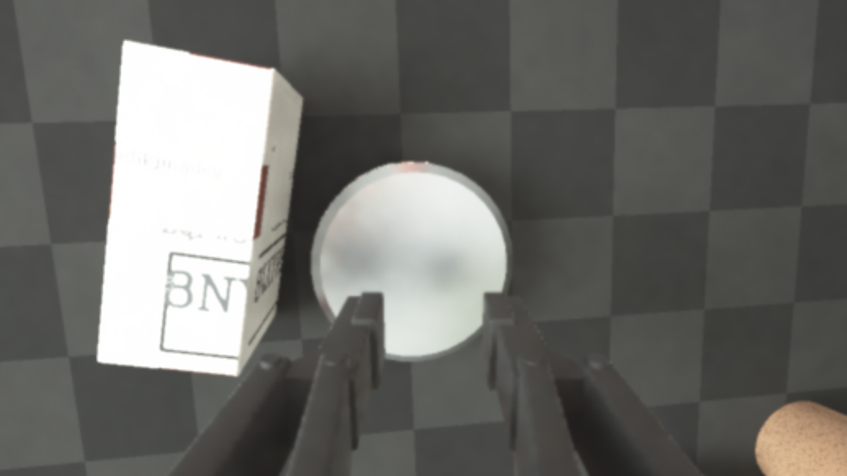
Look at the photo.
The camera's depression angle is 79°.
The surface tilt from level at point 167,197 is 0°.
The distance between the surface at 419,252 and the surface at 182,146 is 0.09 meters.
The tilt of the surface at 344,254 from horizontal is 0°.
